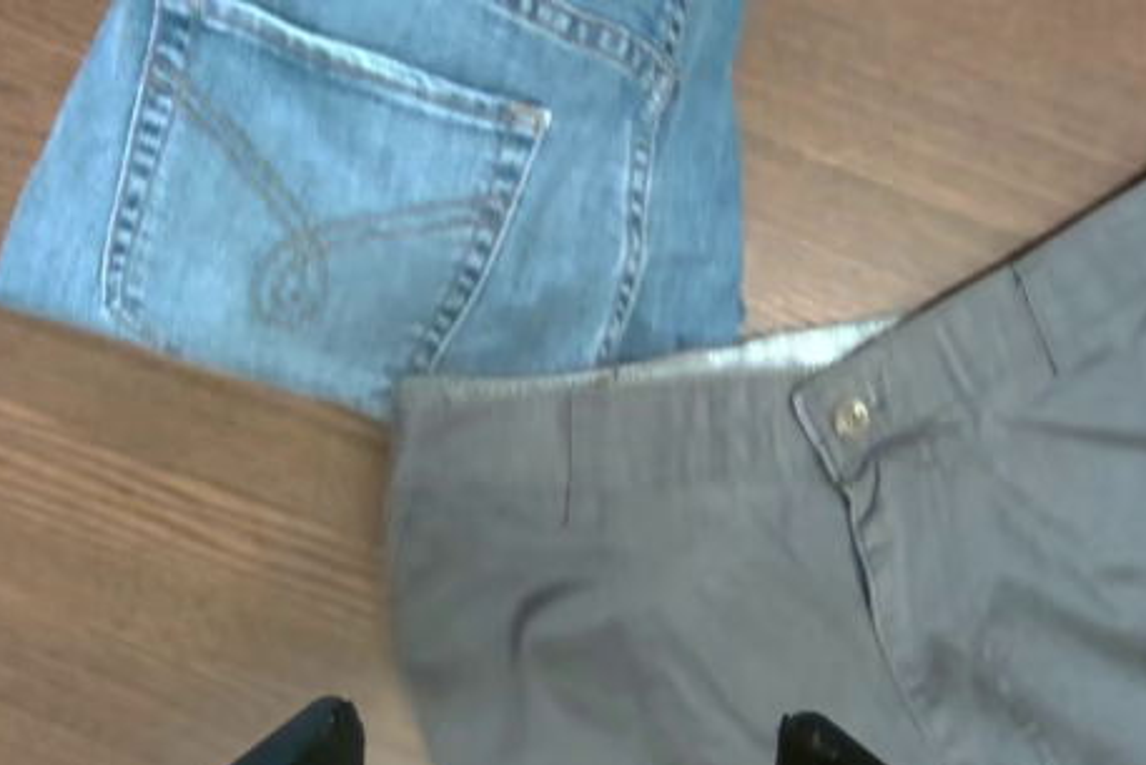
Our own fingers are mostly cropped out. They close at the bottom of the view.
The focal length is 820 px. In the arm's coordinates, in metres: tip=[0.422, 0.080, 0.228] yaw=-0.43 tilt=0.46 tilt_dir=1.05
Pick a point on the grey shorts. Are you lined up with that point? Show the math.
Grey shorts: pixel (986, 535)
Where the gripper would land: (542, 540)
Offset right in the image ≈ 0.185 m
Offset up in the image ≈ 0.004 m
Image right, in the arm's axes = (cos(yaw), sin(yaw)) = (cos(-0.43), sin(-0.43)) = (0.909, -0.417)
Image up, in the arm's axes = (-sin(yaw), cos(yaw)) = (0.417, 0.909)
Move = offset right × image right + offset up × image up = 0.185 × (0.909, -0.417) + 0.004 × (0.417, 0.909) = (0.170, -0.074) m
Target = tip + move = (0.422, 0.080) + (0.170, -0.074) = (0.592, 0.006) m
Distance to move = √(0.170² + (-0.074)²) = 0.185 m
Lined up (within 0.02 m)? 0.185 ≥ 0.02, so no
